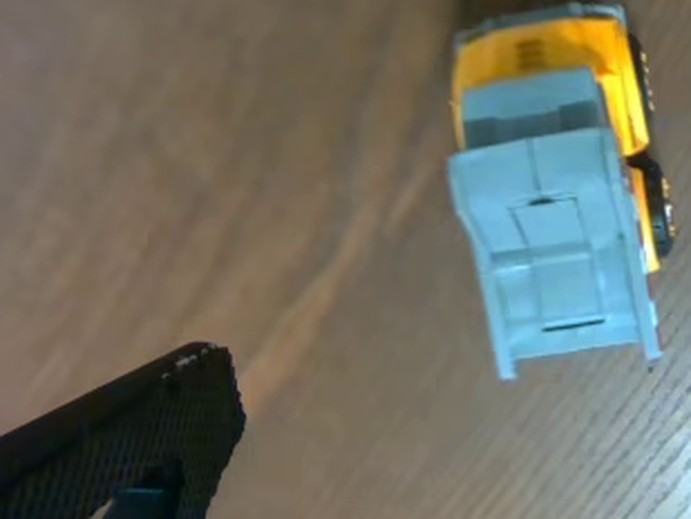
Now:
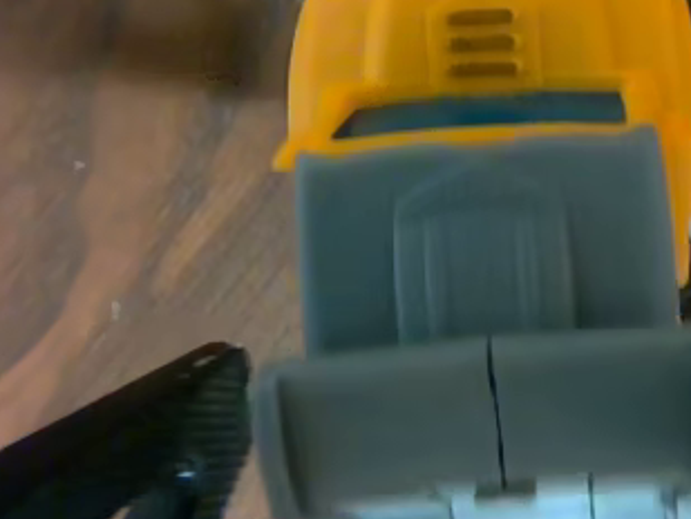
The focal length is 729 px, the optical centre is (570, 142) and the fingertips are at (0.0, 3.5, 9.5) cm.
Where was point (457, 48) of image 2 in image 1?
[520, 56]
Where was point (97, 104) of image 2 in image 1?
[361, 123]
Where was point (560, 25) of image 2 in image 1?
[561, 43]
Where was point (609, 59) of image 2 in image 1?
[582, 54]
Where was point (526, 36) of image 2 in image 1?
[547, 48]
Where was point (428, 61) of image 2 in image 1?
[508, 65]
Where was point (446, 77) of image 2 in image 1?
[517, 68]
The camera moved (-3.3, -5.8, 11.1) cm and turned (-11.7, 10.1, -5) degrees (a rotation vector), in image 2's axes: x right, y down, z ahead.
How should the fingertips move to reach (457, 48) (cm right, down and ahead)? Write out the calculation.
Match in image 1: (520, 56)
Lens distortion: small
Corrected for the turn = (520, 56) rotated by (11.7, -10.1, 5) degrees = (397, -116)
Parallax in y = -116 - 48 = -164 px
Pixels from centre = -116 - 142 = -258 px
Depth = (focal length × move down - pixels from centre × move ahead) / parallax = (729 × (-5.8) - (-258) × 11.1) / (-164) = (-4228.2 - (-2863.8)) / (-164) = -1364.4 / (-164) = 8.3 cm
Right of the camera = (x - centre x) × depth / focal length = (457 - 570) × 8.3 / 729 = -1.3 cm
Down from the camera = (y - centre y) × depth / focal length = (48 - 142) × 8.3 / 729 = -1.1 cm
Offset = (right, down, depth) - fingertips = (-1.3, -1.1, 8.3) - (0.0, 3.5, 9.5) = (-1.3, -4.6, -1.2) cm
Between the fingers? no
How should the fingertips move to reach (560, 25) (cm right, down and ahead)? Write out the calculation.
Match in image 1: (561, 43)
Lens distortion: small
Corrected for the turn = (561, 43) rotated by (11.7, -10.1, 5) degrees = (443, -125)
Parallax in y = -125 - 25 = -150 px
Pixels from centre = -125 - 142 = -267 px
Depth = (focal length × move down - pixels from centre × move ahead) / parallax = (729 × (-5.8) - (-267) × 11.1) / (-150) = (-4228.2 - (-2963.7)) / (-150) = -1264.5 / (-150) = 8.4 cm
Right of the camera = (x - centre x) × depth / focal length = (560 - 570) × 8.4 / 729 = -0.1 cm
Down from the camera = (y - centre y) × depth / focal length = (25 - 142) × 8.4 / 729 = -1.3 cm
Offset = (right, down, depth) - fingertips = (-0.1, -1.3, 8.4) - (0.0, 3.5, 9.5) = (-0.1, -4.8, -1.1) cm
Between the fingers? no
